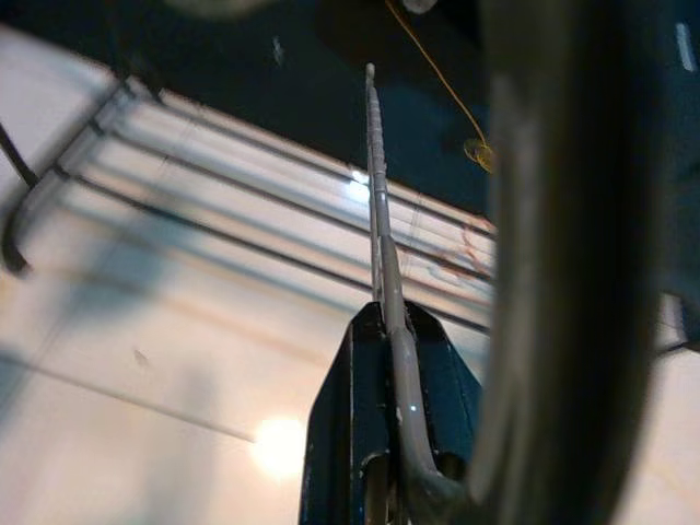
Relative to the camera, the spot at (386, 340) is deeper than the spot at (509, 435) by 3 centimetres.
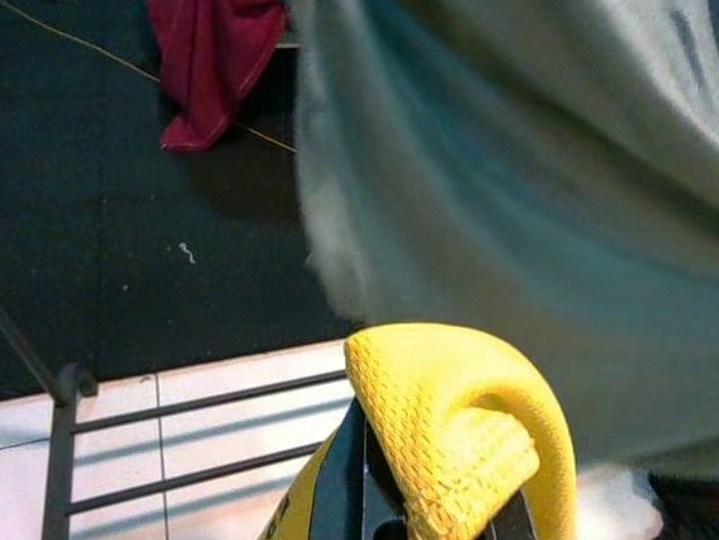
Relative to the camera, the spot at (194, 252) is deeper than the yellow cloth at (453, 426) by 101 centimetres.
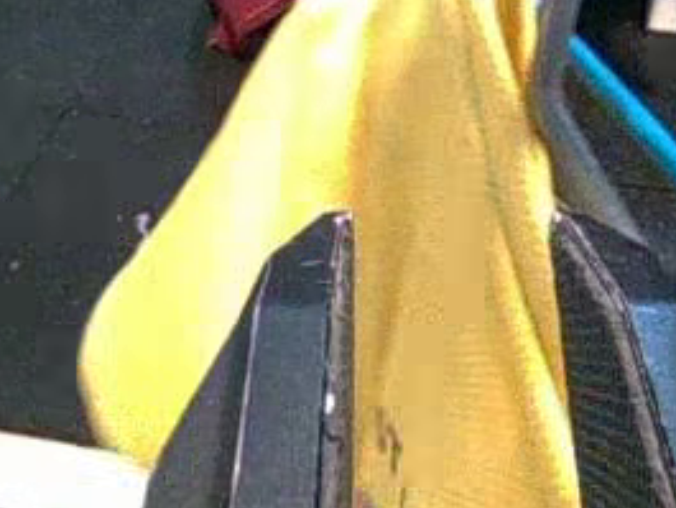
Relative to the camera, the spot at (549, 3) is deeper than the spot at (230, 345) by 8 centimetres.
